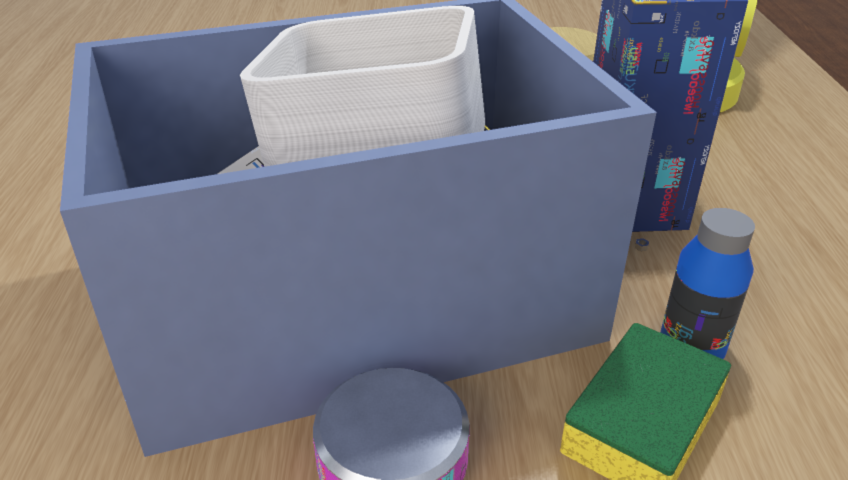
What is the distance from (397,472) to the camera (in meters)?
0.382

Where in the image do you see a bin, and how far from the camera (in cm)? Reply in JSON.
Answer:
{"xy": [365, 94], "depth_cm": 40.2}

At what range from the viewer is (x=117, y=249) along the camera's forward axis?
1.150 feet

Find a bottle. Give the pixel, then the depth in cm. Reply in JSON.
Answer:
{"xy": [711, 282], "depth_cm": 45.0}

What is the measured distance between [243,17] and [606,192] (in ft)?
2.335

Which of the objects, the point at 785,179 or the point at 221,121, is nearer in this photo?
the point at 221,121

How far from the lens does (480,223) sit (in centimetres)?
41.2

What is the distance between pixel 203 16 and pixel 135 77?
0.543 meters

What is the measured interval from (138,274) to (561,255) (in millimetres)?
234

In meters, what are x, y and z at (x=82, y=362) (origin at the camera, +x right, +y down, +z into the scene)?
(-0.222, 0.080, 0.492)

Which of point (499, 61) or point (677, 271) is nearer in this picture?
point (677, 271)

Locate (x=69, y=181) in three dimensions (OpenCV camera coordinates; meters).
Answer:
(-0.164, -0.027, 0.350)

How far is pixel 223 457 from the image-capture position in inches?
17.00

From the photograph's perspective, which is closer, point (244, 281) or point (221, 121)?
point (244, 281)

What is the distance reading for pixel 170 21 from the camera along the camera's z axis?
983 mm

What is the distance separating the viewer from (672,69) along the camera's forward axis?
1.724ft

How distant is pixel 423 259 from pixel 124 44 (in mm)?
245

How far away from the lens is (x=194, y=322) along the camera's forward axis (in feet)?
1.276

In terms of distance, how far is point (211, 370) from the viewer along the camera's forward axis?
411 millimetres
